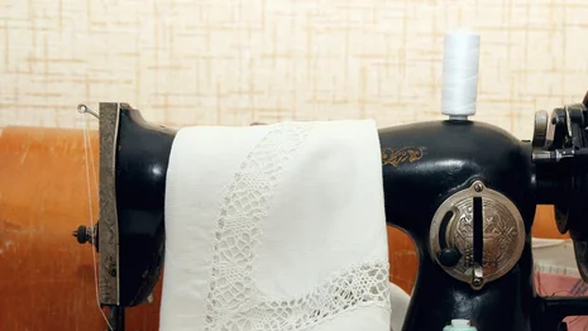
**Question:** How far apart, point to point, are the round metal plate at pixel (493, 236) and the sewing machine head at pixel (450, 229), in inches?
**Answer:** About 1.2 inches.

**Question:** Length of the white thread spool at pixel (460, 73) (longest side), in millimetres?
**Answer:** Roughly 64 millimetres.

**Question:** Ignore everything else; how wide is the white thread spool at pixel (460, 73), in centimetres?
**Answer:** About 2.4 centimetres.

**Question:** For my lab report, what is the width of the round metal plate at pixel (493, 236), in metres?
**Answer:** 0.065 metres, roughly.

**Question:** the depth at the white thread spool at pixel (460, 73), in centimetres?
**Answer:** 114.4 centimetres from the camera.

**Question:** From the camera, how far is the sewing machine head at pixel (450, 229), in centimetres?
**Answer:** About 111.1 centimetres.

